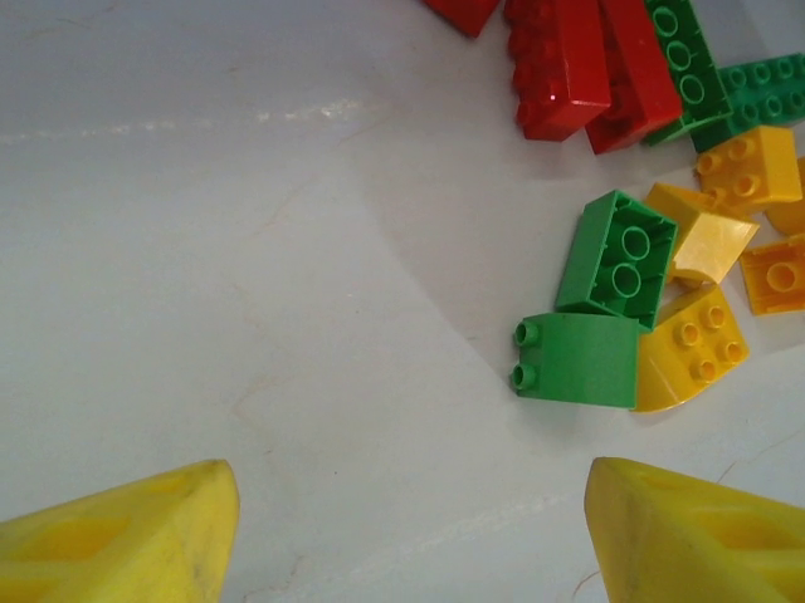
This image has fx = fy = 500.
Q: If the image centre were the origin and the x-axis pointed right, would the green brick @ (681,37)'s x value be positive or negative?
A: Positive
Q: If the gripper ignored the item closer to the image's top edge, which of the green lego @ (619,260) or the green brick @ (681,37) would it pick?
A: The green lego
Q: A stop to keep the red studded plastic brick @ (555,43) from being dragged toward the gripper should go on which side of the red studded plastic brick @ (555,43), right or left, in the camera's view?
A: Left
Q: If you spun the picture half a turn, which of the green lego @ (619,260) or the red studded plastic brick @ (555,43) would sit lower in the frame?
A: The red studded plastic brick
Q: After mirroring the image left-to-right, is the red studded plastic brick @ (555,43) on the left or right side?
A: Left
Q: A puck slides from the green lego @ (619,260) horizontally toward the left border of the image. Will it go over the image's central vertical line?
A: Yes
